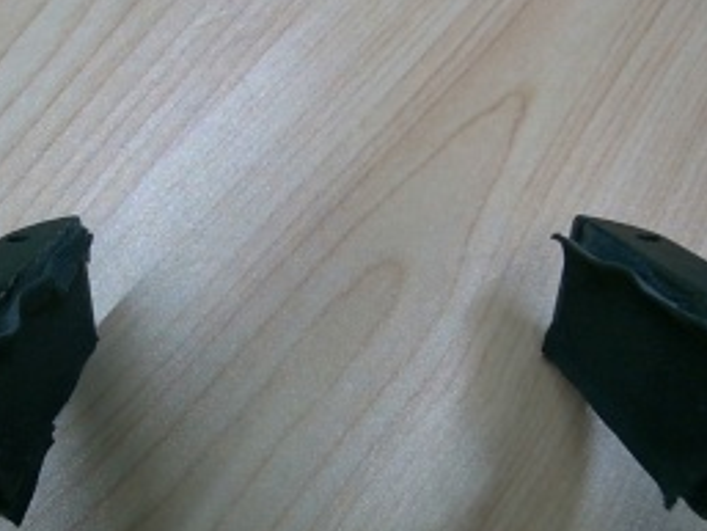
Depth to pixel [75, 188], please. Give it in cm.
10.8 centimetres
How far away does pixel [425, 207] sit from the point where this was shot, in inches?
4.5 inches
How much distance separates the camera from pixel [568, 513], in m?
0.094 metres
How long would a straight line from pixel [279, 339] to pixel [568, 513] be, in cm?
5.2 centimetres
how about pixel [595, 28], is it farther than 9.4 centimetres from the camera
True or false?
true
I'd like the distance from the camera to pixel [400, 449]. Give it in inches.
3.7 inches
